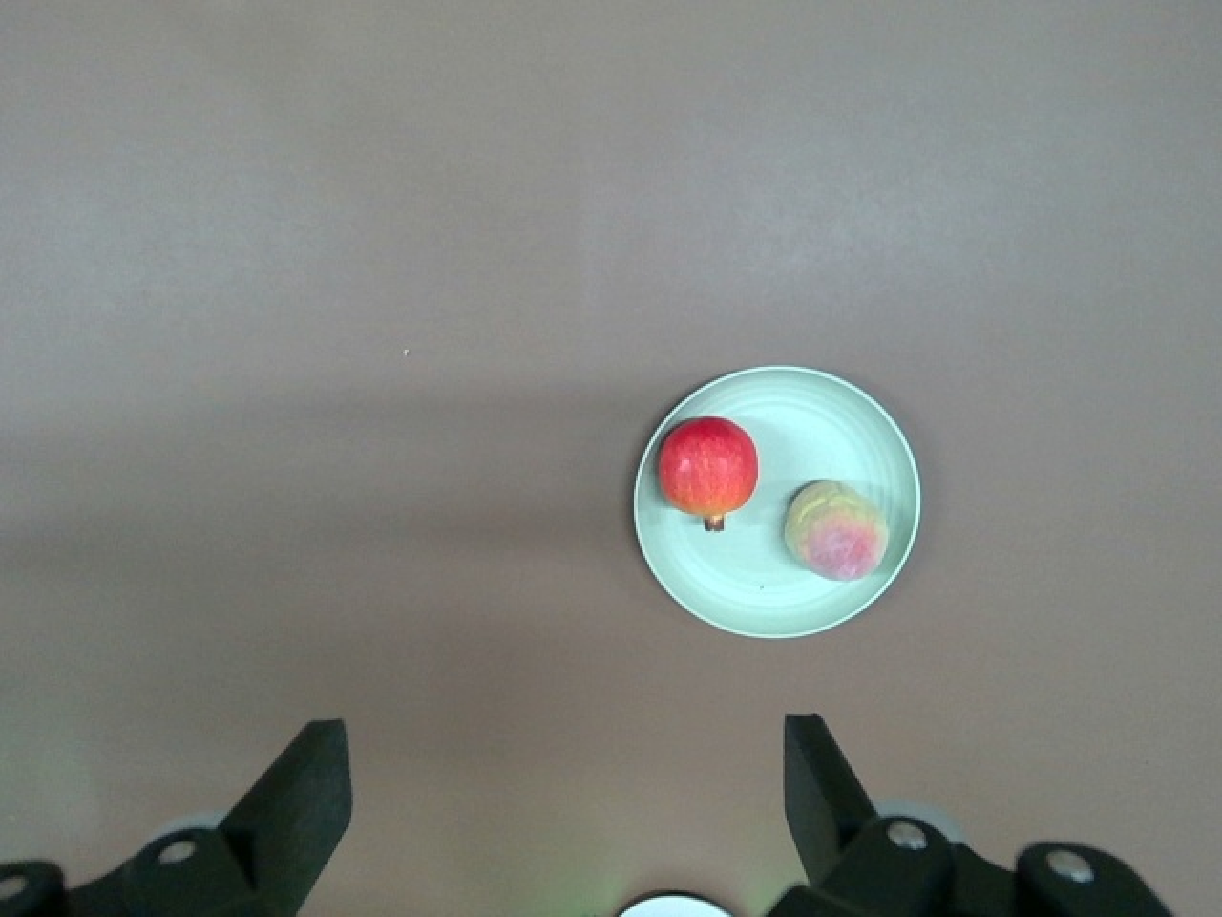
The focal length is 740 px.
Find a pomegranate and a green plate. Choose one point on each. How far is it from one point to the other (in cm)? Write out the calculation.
Pomegranate: pixel (707, 463), depth: about 55.0 cm
Green plate: pixel (816, 428), depth: about 59.7 cm
Difference across the image: about 9.8 cm
Depth difference = 59.7 - 55.0 = 4.7 cm
Distance = sqrt(difference across the image^2 + depth difference^2) = sqrt(9.8^2 + 4.7^2) = 10.9 cm
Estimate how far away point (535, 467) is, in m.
0.635
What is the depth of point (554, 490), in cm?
63.7
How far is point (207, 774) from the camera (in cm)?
74.2
